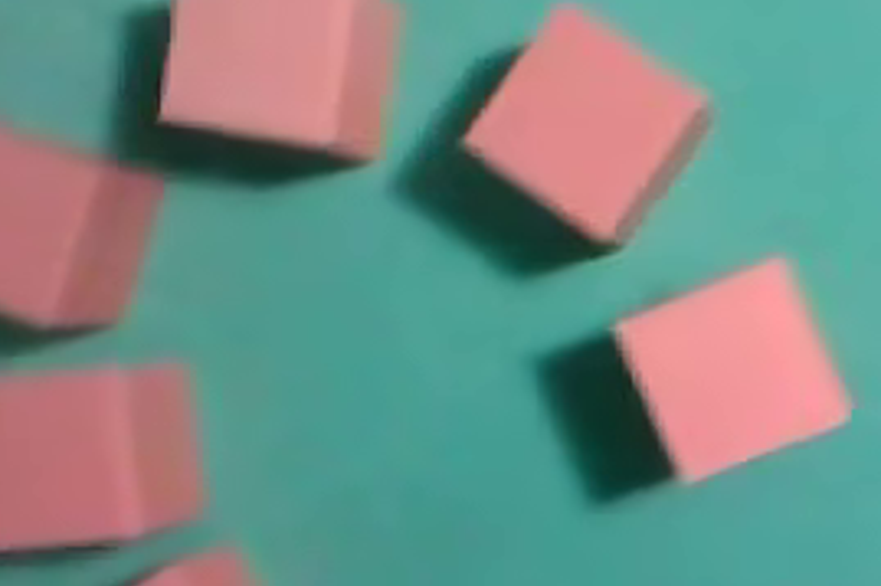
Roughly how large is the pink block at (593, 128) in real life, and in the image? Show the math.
Actual span: about 3.3 cm
Edge pixels: (513, 71), (671, 183)
Span in the image = sqrt((671 - 513)^2 + (183 - 71)^2) = 194 px
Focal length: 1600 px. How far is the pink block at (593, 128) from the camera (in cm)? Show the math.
Depth = focal length * actual span / span in the image = 1600 * 3.3 / 194 = 27.2 cm
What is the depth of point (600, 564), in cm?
29.6
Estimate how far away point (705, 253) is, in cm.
29.5
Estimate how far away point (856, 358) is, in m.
0.292
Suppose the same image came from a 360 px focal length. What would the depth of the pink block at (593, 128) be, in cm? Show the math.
Depth = focal length * actual span / span in the image = 360 * 3.3 / 194 = 6.1 cm
